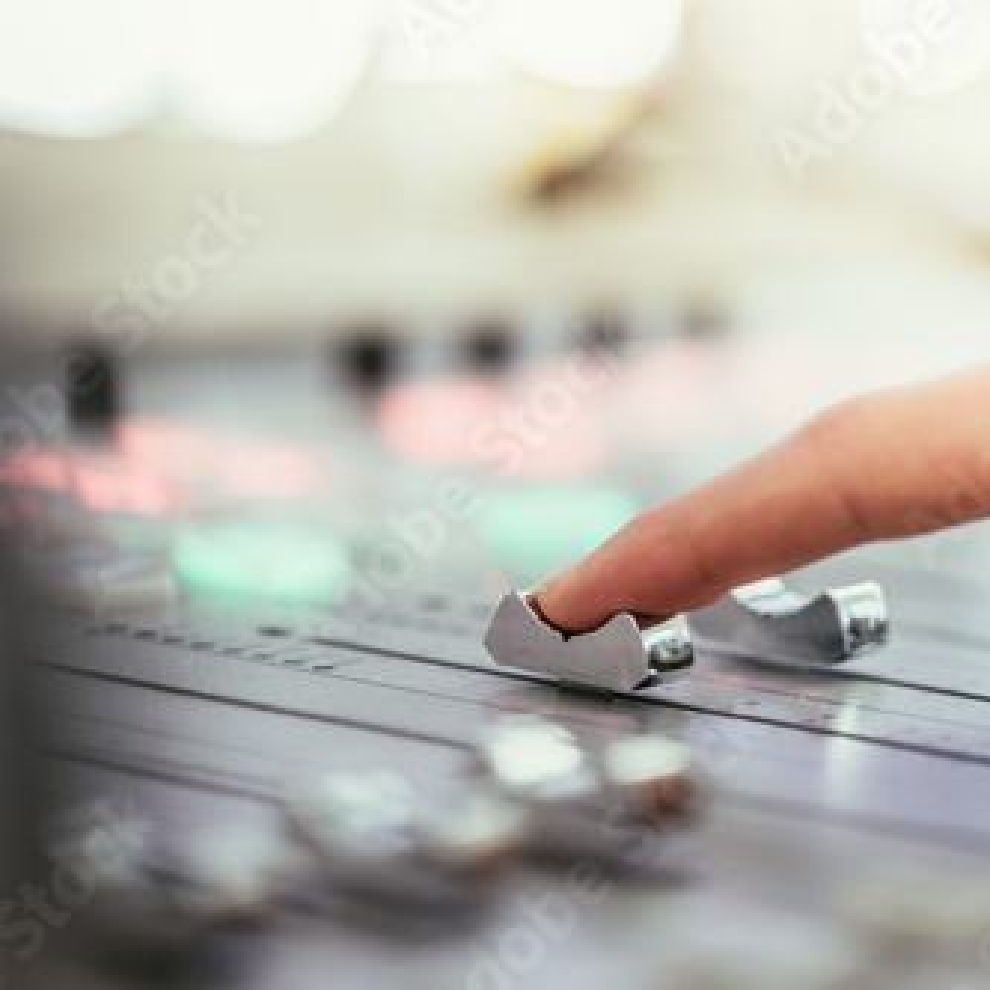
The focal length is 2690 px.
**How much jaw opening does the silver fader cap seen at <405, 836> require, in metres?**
0.010 metres

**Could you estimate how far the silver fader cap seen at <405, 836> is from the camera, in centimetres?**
23.5 centimetres

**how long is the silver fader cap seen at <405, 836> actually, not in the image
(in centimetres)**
2.0 centimetres

